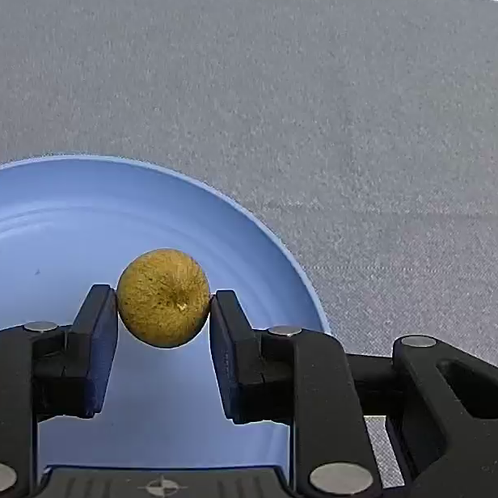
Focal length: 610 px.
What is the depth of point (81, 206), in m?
0.268
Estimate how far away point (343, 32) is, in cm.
37.1
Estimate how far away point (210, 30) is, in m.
0.373
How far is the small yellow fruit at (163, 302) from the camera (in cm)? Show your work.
Actual size ≈ 2.4 cm
Opposite edges: (163, 249), (163, 348)
Size in pixels = 348 - 249 = 99 px
Depth = focal length * actual size / size in pixels = 610 * 2.4 / 99 = 14.8 cm
